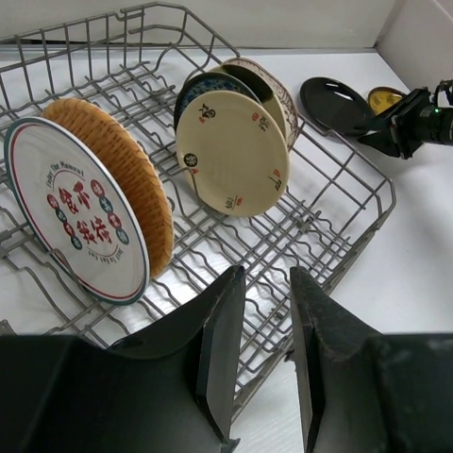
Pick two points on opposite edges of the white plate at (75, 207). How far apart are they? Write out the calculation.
Physical size ≈ 17.1 cm
Edges: (13, 124), (141, 295)
Apparent size = sqrt((141 - 13)^2 + (295 - 124)^2) = 214 px
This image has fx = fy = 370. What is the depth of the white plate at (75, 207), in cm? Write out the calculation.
Distance from the camera = focal length * physical size / apparent size = 370 * 17.1 / 214 = 29.6 cm
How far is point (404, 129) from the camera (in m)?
0.583
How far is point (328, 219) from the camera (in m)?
0.541
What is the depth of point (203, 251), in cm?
44.5
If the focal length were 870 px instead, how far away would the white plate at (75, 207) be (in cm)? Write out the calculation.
Distance from the camera = focal length * physical size / apparent size = 870 * 17.1 / 214 = 69.5 cm
